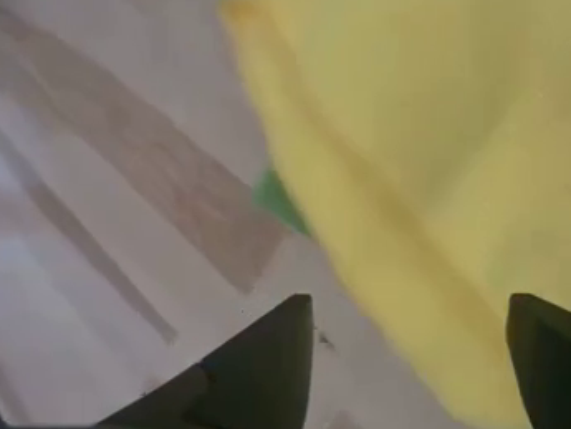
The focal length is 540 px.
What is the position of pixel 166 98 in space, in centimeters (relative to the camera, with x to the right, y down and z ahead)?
(-7.1, -7.1, 34.3)

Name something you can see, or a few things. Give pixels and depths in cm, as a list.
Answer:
- yellow towel (523, 168): 16.5 cm

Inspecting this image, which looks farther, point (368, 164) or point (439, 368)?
point (368, 164)

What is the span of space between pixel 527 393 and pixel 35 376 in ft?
1.171

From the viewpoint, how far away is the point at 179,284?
1.027 feet

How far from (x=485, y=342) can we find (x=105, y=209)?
26.9 cm

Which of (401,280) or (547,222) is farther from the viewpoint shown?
(401,280)

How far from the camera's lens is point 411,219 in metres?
0.183

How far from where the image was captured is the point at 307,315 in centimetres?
9.7

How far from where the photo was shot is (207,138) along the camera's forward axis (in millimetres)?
318

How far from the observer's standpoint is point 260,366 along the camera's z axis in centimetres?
7.3

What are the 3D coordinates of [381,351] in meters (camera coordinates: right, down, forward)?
(0.043, 0.062, 0.237)

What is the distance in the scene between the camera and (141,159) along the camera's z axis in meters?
0.348

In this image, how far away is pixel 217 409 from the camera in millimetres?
62

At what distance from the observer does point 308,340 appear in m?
0.097

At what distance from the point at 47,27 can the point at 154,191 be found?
0.188m

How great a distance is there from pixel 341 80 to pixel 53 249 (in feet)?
0.874

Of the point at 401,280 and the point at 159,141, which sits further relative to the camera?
the point at 159,141
